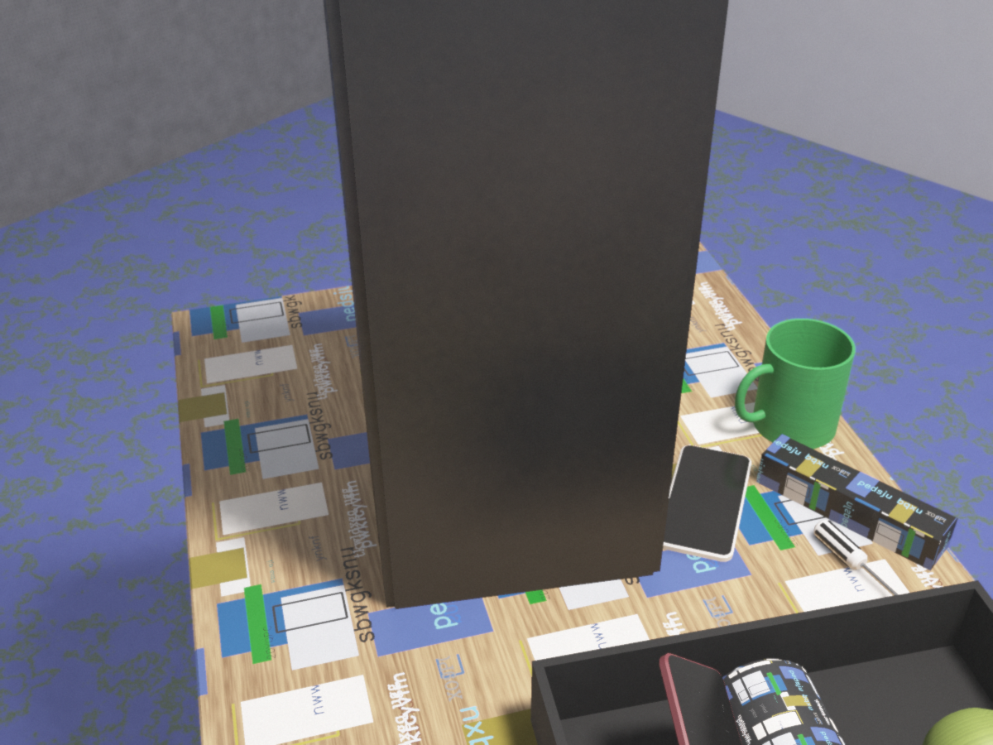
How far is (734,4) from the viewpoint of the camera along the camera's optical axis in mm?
3749

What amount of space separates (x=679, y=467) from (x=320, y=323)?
48.4 cm

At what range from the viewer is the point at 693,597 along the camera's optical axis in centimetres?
100.9

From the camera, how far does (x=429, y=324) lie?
0.820 meters

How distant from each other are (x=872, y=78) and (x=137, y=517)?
2.584 metres

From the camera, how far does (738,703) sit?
825 millimetres

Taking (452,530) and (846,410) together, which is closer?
(452,530)

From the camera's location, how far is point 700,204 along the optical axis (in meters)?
0.801

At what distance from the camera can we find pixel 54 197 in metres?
3.441

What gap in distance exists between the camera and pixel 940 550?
102.9cm

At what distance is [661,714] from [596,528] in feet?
0.543

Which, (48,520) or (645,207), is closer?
(645,207)

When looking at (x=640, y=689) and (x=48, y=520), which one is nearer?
(x=640, y=689)

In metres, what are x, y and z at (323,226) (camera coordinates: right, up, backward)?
(-0.520, 0.438, -3.350)

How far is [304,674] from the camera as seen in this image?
37.18 inches

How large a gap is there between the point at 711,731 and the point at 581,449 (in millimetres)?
246

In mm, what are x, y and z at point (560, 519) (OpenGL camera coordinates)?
(55, -127, -966)
